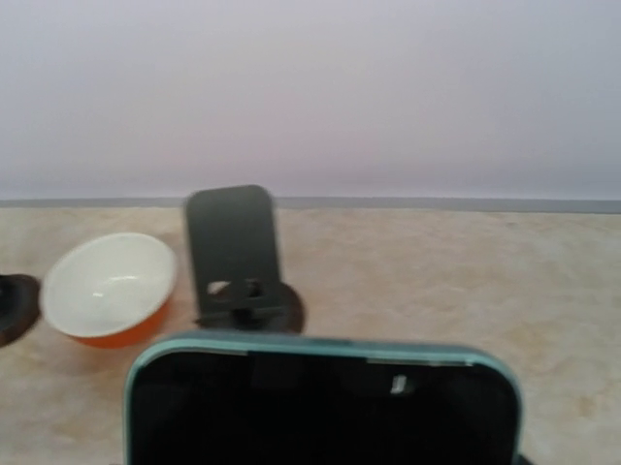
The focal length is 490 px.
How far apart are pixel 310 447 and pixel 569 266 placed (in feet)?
1.500

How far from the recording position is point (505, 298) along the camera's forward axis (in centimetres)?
43.2

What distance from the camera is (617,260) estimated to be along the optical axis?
457 mm

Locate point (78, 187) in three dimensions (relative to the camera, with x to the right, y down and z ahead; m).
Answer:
(-0.288, -0.058, 0.591)

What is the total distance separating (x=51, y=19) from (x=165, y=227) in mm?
249

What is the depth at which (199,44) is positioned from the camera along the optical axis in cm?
45.9

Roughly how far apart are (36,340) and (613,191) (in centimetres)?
64.4

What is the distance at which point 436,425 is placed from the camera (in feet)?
0.260

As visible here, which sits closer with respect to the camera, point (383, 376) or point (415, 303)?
point (383, 376)

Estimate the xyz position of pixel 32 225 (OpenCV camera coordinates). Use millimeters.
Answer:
(-326, -9, 546)

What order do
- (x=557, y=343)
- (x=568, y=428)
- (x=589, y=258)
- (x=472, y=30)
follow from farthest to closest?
(x=589, y=258) → (x=472, y=30) → (x=557, y=343) → (x=568, y=428)

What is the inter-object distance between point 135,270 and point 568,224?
0.448m

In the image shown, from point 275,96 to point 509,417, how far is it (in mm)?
452

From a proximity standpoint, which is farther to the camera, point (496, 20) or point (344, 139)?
point (344, 139)

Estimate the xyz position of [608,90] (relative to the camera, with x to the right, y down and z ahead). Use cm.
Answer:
(31.1, -14.6, 45.0)

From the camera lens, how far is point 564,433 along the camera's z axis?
0.331 meters

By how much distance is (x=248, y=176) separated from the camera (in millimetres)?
563

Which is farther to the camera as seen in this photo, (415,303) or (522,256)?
(522,256)

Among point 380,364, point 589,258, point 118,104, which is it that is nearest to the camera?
point 380,364

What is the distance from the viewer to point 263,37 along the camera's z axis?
45.1cm

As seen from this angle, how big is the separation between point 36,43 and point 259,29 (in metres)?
0.241

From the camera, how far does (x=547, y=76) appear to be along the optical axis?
0.448m

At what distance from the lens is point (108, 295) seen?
0.432m
